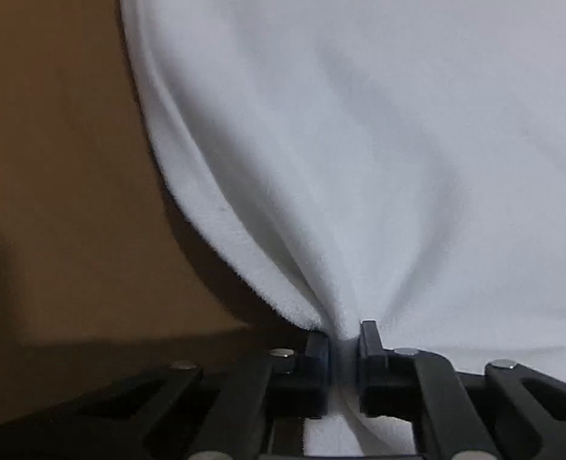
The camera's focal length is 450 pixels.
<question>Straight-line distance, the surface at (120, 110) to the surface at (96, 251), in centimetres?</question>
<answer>Approximately 6.5 centimetres</answer>
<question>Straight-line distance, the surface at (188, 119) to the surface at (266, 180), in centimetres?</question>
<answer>Approximately 4.5 centimetres</answer>
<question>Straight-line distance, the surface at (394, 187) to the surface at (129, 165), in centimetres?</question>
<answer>Approximately 10.9 centimetres</answer>
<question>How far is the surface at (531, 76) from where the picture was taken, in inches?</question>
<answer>Approximately 8.8 inches</answer>
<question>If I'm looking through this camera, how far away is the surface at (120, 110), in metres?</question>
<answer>Approximately 0.181 metres</answer>
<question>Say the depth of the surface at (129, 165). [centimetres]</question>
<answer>Approximately 17.0 centimetres</answer>
